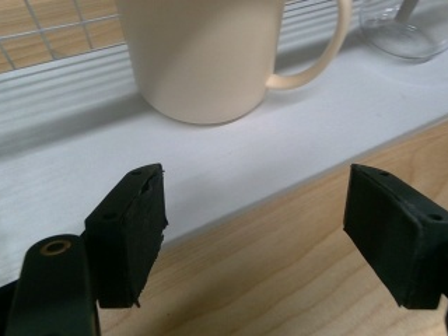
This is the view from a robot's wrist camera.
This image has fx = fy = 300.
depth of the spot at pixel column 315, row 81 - 8.1 in
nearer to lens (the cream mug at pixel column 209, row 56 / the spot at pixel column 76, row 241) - The spot at pixel column 76, row 241
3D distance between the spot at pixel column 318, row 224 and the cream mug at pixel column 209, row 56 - 4.1 in
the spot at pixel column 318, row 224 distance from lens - 6.6 in
